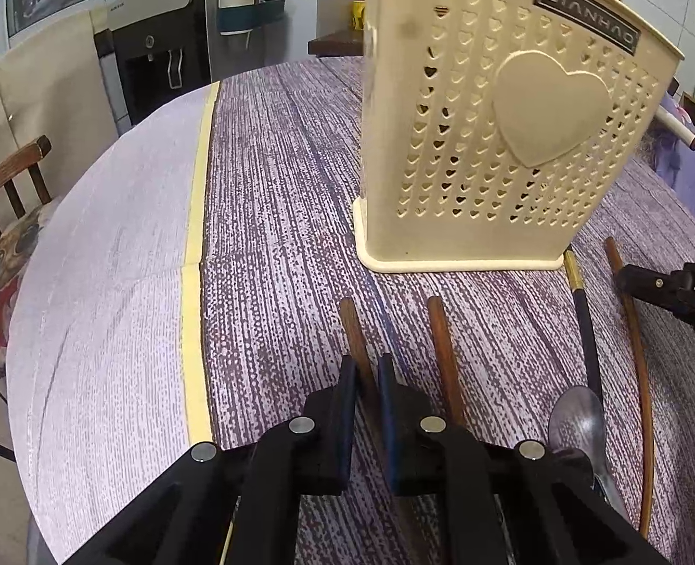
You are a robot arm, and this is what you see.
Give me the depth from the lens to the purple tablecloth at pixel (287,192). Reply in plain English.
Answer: Close to 20.2 centimeters.
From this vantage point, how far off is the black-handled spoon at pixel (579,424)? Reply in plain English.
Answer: I'd estimate 10.6 centimeters.
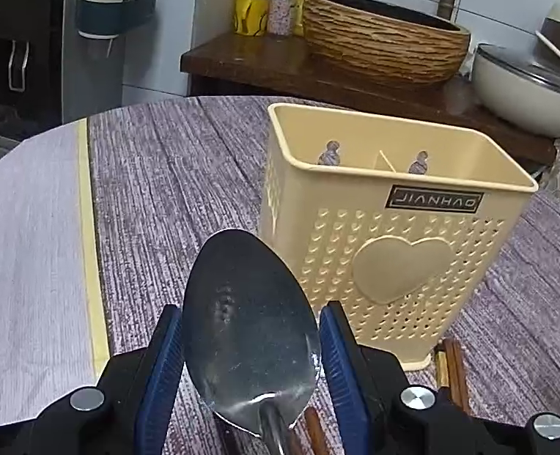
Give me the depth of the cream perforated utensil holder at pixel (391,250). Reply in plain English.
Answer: Close to 21.9 centimeters.
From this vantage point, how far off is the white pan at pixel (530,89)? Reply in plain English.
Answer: I'd estimate 72.7 centimeters.
